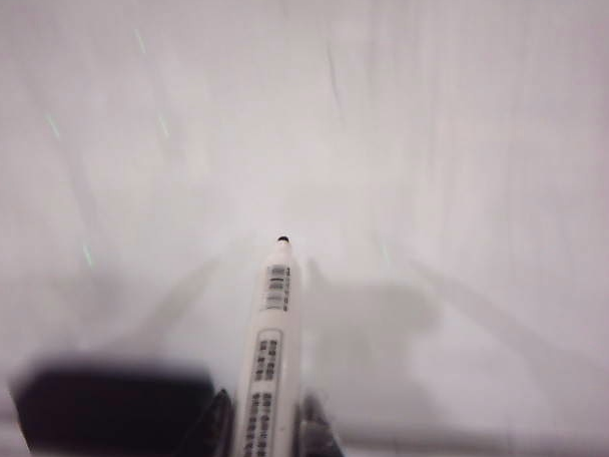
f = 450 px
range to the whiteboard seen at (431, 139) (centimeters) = 22.9
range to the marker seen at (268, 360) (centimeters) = 10.8
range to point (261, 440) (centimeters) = 8.7
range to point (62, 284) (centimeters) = 28.9
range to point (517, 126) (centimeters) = 22.1
